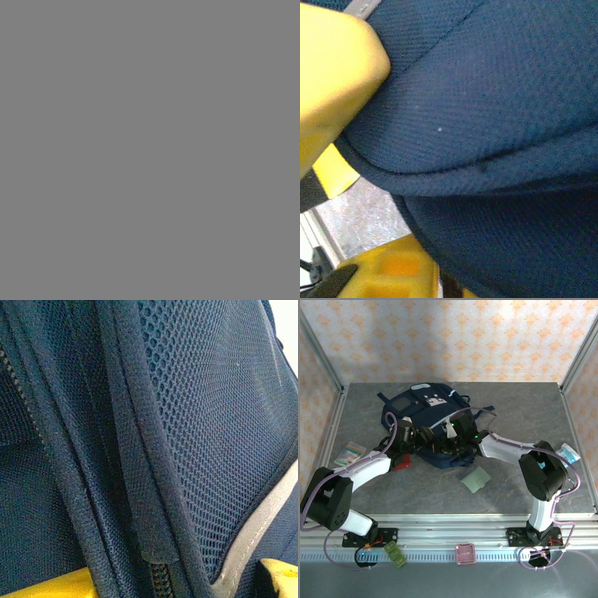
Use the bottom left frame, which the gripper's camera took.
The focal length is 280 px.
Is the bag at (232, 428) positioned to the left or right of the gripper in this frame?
Looks like right.
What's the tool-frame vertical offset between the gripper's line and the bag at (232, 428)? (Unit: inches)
Should be 1.8 inches up.
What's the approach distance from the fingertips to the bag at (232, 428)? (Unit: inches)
0.8 inches ahead.
